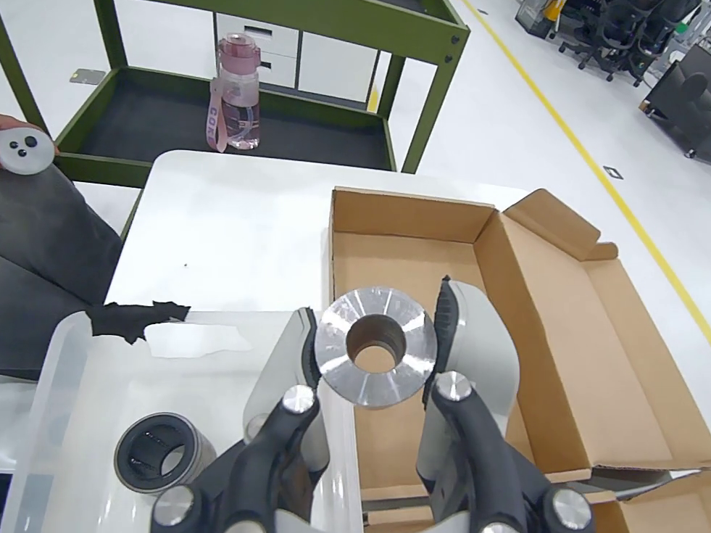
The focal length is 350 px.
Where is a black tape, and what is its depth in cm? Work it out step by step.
Location: (134, 317)
Edges: (92, 323), (180, 322)
Apparent span = √((180 − 92)² + (323 − 322)²) = 88 px
Real span ≈ 5.9 cm
Distance = focal length × real span ÷ apparent span = 350 × 5.9 ÷ 88 = 23.5 cm
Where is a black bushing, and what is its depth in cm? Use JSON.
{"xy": [163, 451], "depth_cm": 27.2}
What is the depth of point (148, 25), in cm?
176.0
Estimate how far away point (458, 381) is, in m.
0.09
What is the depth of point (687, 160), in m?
2.68
